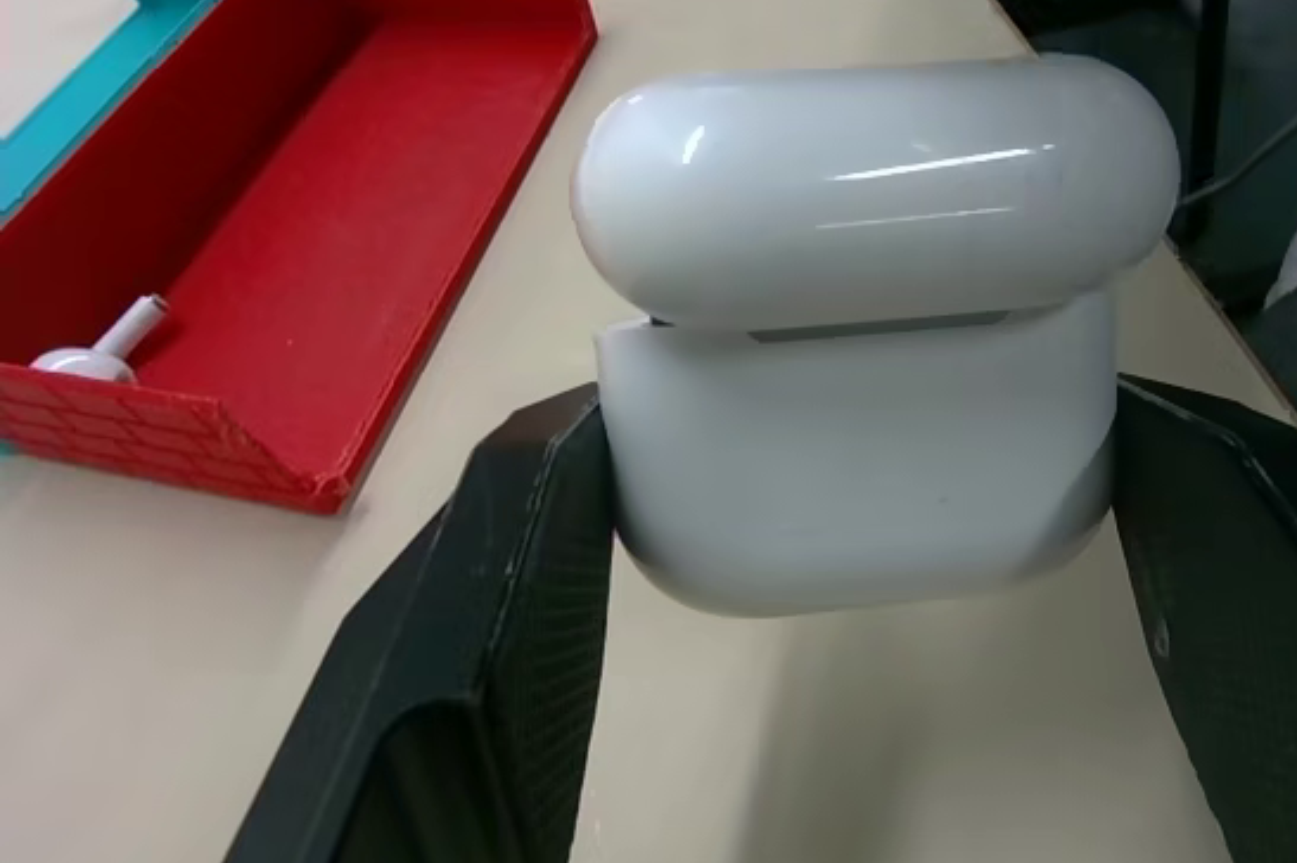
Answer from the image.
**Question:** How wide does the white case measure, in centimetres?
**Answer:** 4.8 centimeters

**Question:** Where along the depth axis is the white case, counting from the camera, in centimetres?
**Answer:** 8.5 centimeters

